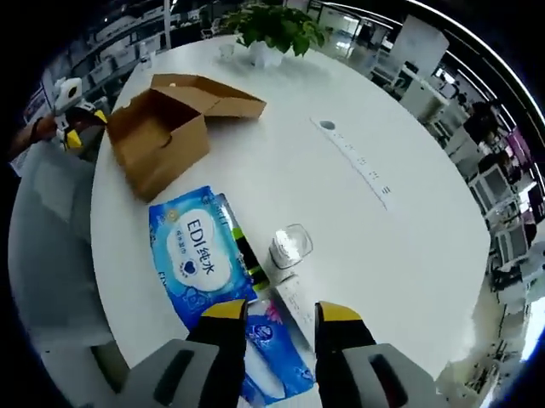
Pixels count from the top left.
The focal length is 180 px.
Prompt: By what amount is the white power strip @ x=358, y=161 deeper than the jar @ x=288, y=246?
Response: 8.6 inches

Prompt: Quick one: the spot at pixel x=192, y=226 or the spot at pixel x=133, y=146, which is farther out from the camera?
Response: the spot at pixel x=133, y=146

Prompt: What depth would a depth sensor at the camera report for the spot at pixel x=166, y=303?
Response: 7.9 inches

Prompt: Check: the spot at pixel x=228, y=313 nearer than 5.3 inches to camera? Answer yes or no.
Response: yes

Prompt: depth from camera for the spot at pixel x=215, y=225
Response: 8.8 inches

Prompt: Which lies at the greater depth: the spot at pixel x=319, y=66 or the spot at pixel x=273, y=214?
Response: the spot at pixel x=319, y=66

